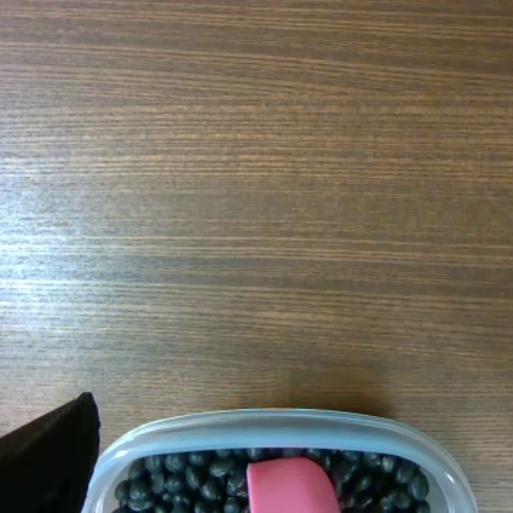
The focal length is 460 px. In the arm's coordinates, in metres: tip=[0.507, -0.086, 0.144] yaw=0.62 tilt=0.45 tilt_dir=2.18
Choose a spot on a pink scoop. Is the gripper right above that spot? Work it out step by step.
Pink scoop: at (291, 489)
Where the gripper would land: (321, 327)
Gap right in the picture ≈ -0.012 m
Gap up in the picture ≈ -0.059 m
Picture right, in the arm's axes = (cos(yaw), sin(yaw)) = (cos(0.62), sin(0.62)) = (0.814, 0.581)
Picture up, in the arm's axes = (-sin(yaw), cos(yaw)) = (-0.581, 0.814)
Move = gap right · picture right + gap up · picture up = -0.012 · (0.814, 0.581) + (-0.059) · (-0.581, 0.814) = (0.025, -0.055) m
Goal = tip + move = (0.507, -0.086) + (0.025, -0.055) = (0.532, -0.141) m
Length of the move = √(0.025² + (-0.055)²) = 0.060 m
Lined up (within 0.02 m)? 0.060 ≥ 0.02, so no
